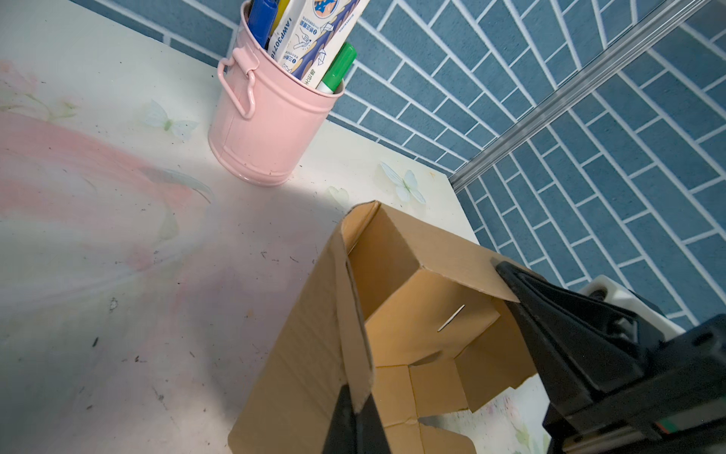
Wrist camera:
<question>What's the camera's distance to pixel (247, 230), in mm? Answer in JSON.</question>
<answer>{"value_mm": 248}</answer>
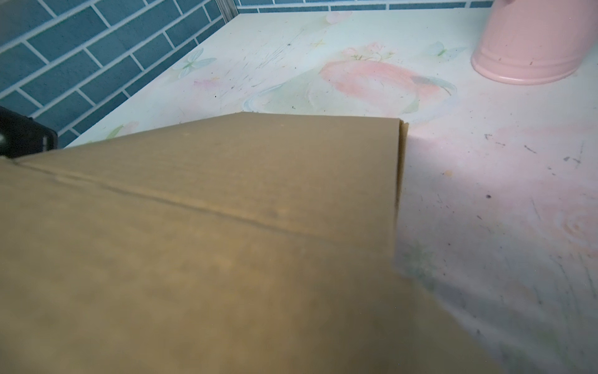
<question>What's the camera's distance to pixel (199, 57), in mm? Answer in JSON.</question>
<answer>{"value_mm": 477}</answer>
